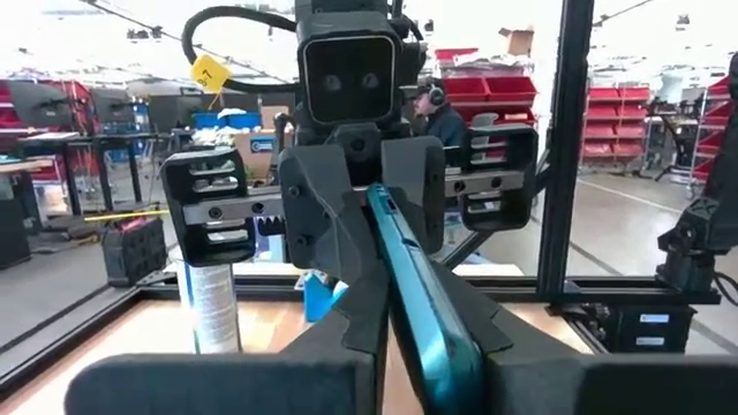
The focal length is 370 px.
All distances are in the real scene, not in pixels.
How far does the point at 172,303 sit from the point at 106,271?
2850 mm

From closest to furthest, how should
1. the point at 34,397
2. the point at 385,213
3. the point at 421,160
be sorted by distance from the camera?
1. the point at 385,213
2. the point at 421,160
3. the point at 34,397

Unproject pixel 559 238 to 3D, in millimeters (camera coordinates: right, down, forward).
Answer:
(317, 46, 627)

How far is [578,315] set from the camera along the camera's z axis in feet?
2.045

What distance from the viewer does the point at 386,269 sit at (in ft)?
0.316

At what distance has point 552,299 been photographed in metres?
0.658

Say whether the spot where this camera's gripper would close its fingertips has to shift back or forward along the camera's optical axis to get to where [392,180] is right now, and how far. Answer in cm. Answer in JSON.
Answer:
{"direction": "forward", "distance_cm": 6.2}

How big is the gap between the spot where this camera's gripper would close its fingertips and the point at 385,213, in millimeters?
28

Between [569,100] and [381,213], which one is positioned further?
[569,100]

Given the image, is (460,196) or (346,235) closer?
(346,235)

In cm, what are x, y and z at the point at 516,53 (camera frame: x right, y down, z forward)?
(168.2, -183.3, 432.5)

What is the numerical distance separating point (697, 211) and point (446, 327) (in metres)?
0.766

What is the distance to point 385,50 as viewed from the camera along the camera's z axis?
0.185 metres

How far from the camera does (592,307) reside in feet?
2.173

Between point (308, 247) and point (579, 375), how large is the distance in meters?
0.138

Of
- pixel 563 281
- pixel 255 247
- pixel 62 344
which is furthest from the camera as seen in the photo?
pixel 563 281

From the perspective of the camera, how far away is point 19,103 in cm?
391.8

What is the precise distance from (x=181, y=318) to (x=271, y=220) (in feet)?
1.802

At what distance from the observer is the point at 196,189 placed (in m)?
0.184

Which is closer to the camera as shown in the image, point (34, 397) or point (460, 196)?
point (460, 196)

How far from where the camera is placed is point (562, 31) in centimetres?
55.2

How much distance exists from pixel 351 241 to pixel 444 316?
0.230 ft

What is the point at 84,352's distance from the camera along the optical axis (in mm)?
534

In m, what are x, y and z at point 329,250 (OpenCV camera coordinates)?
(-0.017, 0.016, 0.153)

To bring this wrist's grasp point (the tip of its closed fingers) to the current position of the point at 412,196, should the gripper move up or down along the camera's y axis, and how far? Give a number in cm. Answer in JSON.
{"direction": "up", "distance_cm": 2.6}

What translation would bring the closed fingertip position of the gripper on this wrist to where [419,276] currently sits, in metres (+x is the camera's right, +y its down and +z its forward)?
(0.001, -0.004, -0.024)

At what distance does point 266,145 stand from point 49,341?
2003 mm
